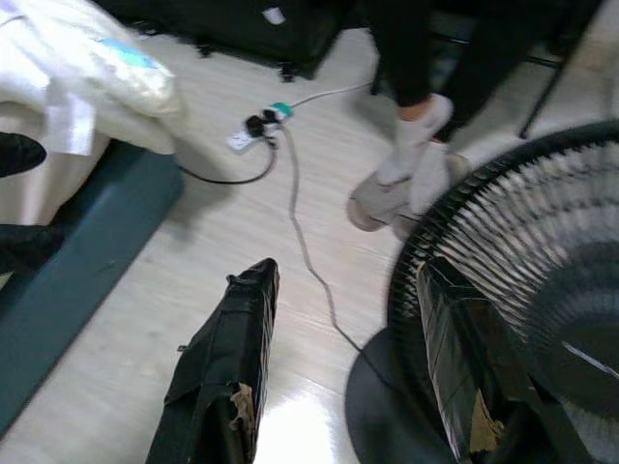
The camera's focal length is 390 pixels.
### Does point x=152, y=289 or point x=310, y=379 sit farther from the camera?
Point x=152, y=289

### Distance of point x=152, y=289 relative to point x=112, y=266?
~9.4 cm

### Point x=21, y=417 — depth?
~73.5 cm

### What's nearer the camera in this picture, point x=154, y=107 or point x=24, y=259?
Point x=24, y=259

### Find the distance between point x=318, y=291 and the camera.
~81.6 cm

